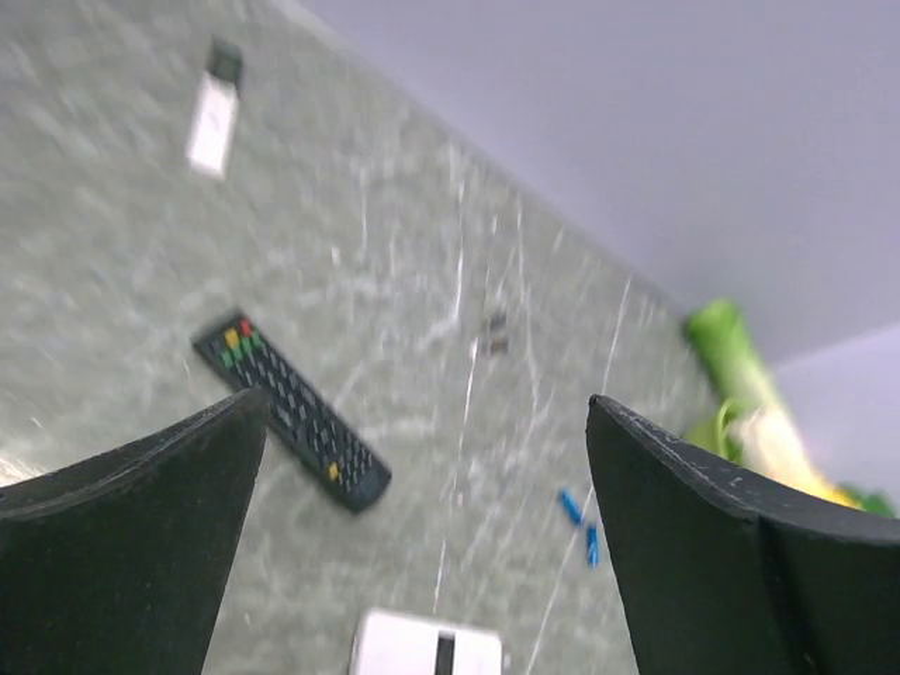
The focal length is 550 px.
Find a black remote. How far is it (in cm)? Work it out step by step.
Pixel: (235, 350)
Endpoints: (213, 325), (376, 500)
Apparent size = sqrt((376 - 213)**2 + (500 - 325)**2) = 239 px
Physical size ~ 18.4 cm
Depth = focal length * physical size / apparent size = 550 * 18.4 / 239 = 42.3 cm
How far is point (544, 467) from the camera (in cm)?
59.8
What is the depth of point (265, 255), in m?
0.48
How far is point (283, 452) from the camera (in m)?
0.43
